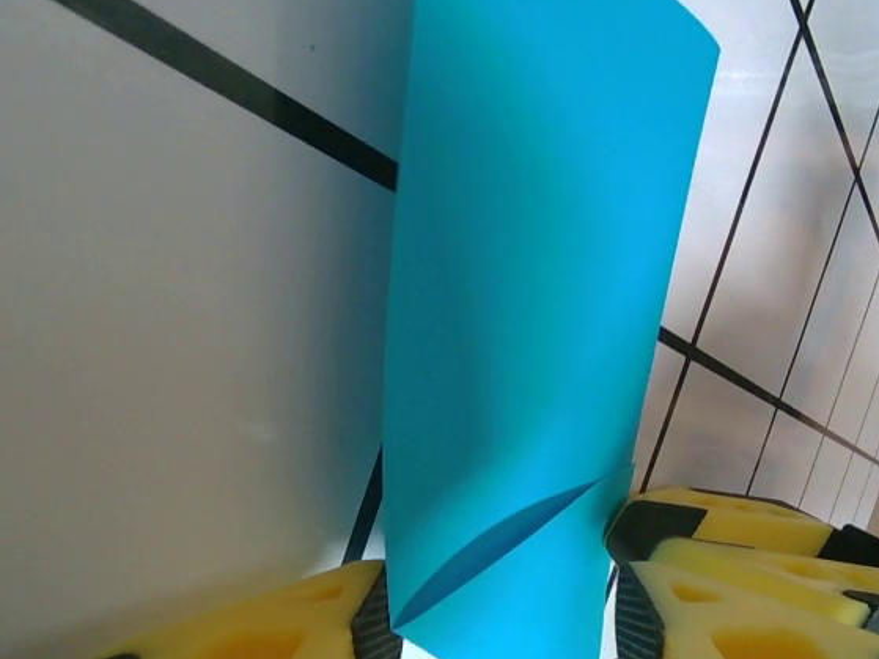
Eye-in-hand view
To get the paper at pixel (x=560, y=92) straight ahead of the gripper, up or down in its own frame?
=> Up.
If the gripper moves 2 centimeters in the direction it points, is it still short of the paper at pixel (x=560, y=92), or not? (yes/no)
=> Yes.
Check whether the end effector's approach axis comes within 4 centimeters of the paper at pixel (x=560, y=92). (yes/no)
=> No.
